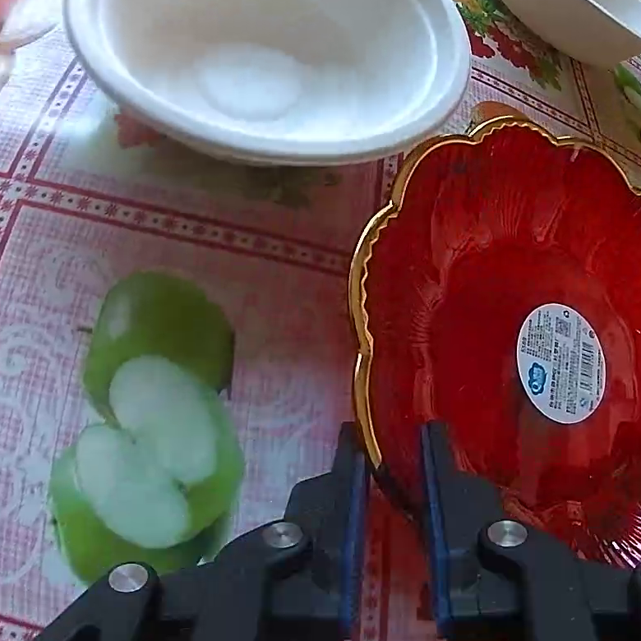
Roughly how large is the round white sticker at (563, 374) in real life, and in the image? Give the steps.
Physical span ~ 4.4 cm
Edge pixels: (546, 304), (576, 423)
Span in pixels = sqrt((576 - 546)**2 + (423 - 304)**2) = 123 px
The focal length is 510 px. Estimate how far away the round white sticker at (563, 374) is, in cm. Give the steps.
Distance from the camera = focal length * physical span / span in pixels = 510 * 4.4 / 123 = 18.2 cm
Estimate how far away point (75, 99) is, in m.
0.14
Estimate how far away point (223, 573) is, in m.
0.07
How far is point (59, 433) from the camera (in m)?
0.10
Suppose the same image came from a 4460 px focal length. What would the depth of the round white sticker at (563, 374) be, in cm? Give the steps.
Distance from the camera = focal length * physical span / span in pixels = 4460 * 4.4 / 123 = 159.5 cm
